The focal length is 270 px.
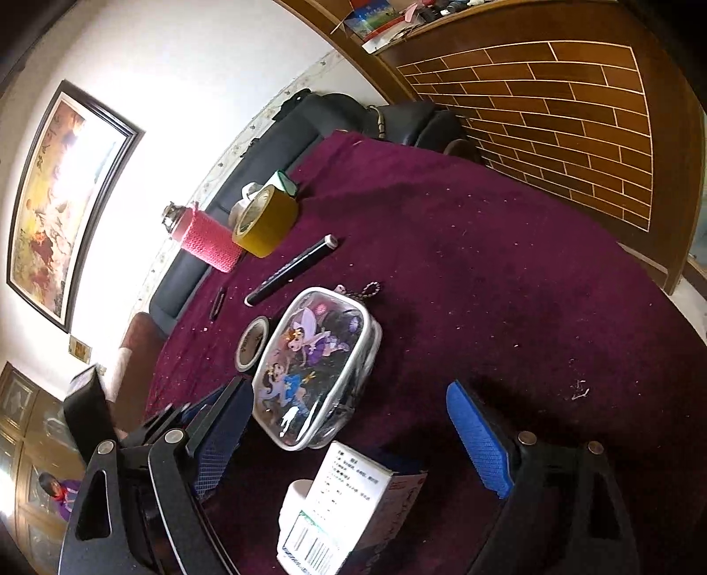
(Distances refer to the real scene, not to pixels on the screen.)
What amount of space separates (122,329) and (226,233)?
6.961ft

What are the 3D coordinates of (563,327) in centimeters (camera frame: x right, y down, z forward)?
(9.2, 1.0, 9.0)

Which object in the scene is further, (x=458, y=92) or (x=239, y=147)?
(x=239, y=147)

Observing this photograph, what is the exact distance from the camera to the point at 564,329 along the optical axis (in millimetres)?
89

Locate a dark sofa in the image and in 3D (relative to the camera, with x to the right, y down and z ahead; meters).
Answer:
(248, 176), at (-0.545, -0.691, 1.266)

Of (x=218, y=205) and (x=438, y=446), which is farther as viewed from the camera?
(x=218, y=205)

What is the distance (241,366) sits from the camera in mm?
241

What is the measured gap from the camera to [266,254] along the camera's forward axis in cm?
38.5

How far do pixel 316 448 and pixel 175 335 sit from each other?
0.693 meters

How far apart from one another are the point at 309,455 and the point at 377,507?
85 millimetres

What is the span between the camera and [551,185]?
64.0 centimetres

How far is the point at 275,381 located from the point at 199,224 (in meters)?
0.395

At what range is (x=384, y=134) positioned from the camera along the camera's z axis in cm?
97.5

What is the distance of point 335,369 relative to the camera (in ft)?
0.475

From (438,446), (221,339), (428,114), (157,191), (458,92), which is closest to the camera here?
(438,446)

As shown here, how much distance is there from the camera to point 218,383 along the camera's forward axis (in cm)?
30.4

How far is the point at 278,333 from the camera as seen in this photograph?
18.3 cm

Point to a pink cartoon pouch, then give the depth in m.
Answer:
(313, 367), 0.154 m

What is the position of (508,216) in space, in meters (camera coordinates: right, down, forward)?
(0.093, -0.052, 0.133)
